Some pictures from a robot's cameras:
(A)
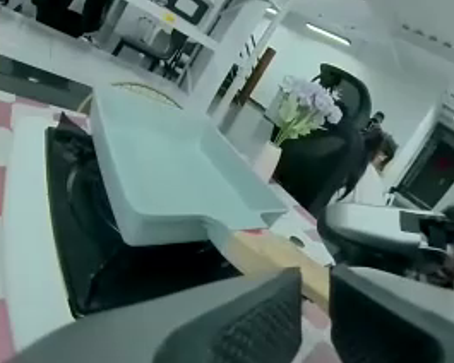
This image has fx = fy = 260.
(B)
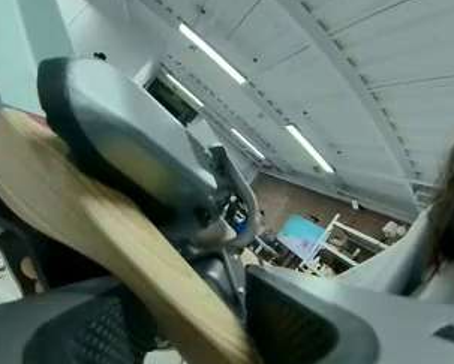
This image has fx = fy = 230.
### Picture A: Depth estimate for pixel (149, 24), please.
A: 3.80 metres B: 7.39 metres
A

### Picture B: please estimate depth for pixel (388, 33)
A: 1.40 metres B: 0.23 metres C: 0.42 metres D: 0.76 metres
A

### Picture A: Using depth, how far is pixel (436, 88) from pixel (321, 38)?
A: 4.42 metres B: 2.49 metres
B

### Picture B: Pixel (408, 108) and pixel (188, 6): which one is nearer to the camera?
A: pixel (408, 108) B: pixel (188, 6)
A

